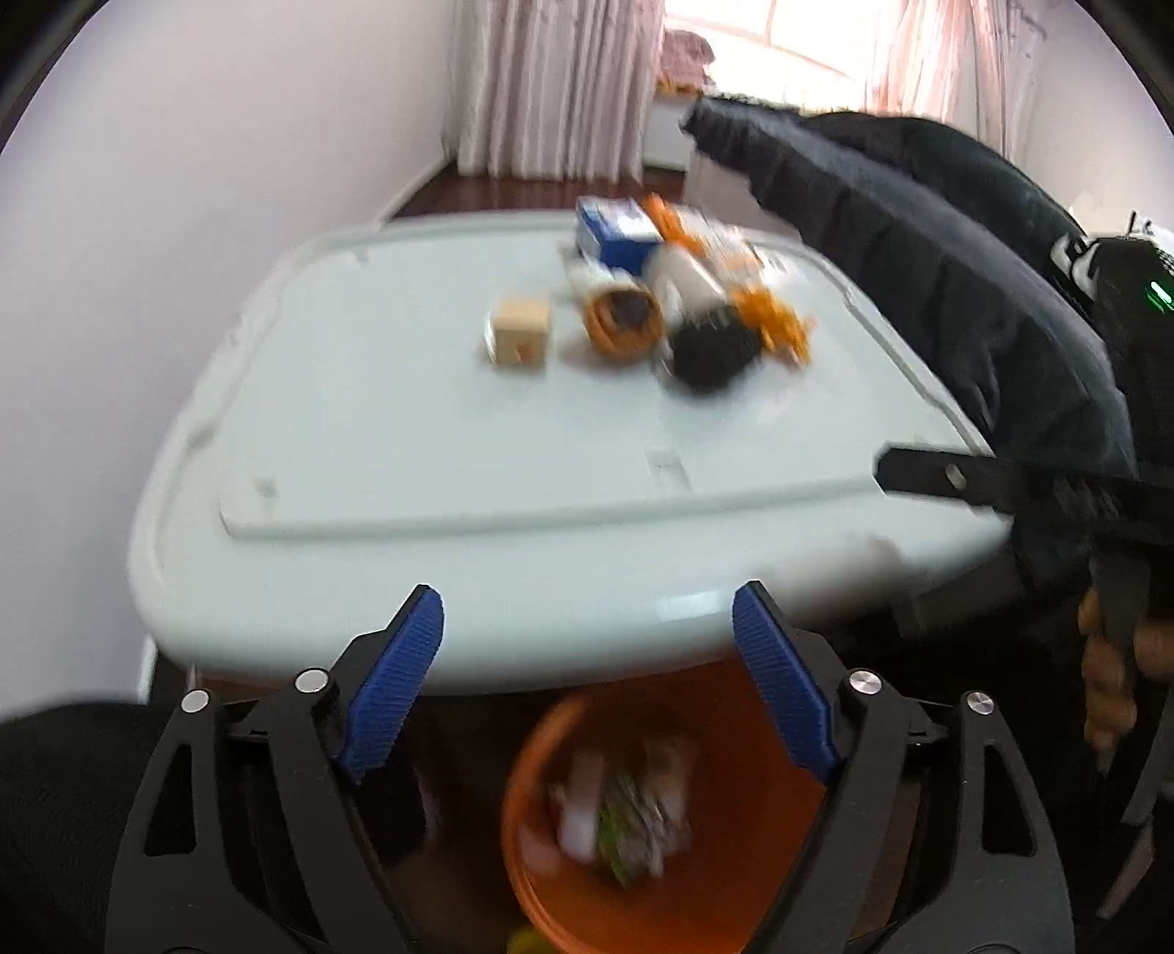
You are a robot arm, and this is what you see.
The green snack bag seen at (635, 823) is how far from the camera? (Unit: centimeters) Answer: 35.1 cm
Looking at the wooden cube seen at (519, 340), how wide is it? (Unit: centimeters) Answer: 4.2 cm
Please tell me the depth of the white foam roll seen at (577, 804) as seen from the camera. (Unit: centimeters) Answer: 35.6 cm
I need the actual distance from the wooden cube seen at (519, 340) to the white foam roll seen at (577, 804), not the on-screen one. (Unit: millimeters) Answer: 416 mm
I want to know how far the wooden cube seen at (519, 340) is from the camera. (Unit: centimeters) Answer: 27.4 cm
